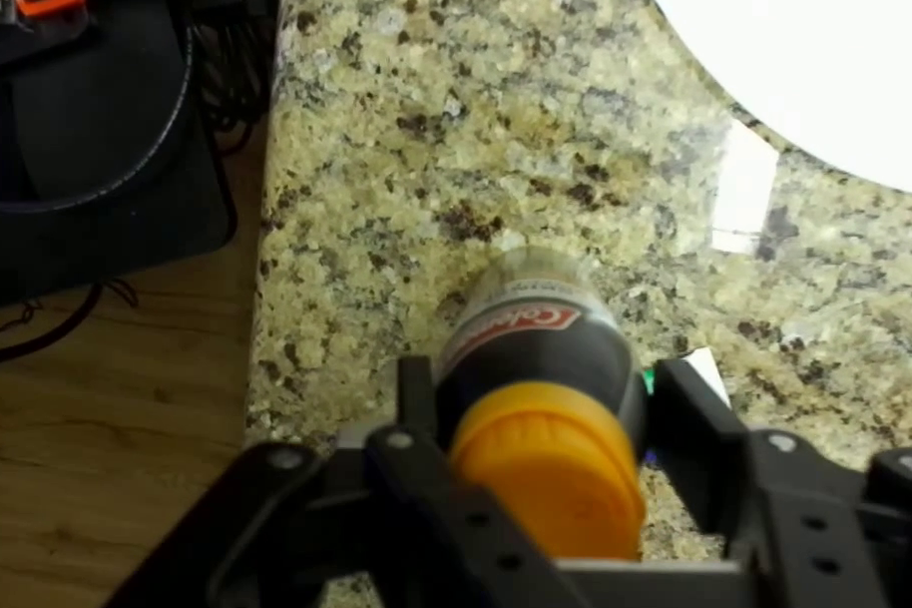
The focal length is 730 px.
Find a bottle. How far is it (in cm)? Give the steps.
Position in the image: (539, 379)
Edge pixels: (437, 401), (645, 403)
Span in pixels = √((645 − 437)² + (403 − 401)²) = 208 px
Real span ≈ 4.3 cm
Distance from the camera = focal length × real span / span in pixels = 730 × 4.3 / 208 = 15.1 cm
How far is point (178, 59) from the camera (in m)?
0.42
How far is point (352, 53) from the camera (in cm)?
29.8
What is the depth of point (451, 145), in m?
0.30
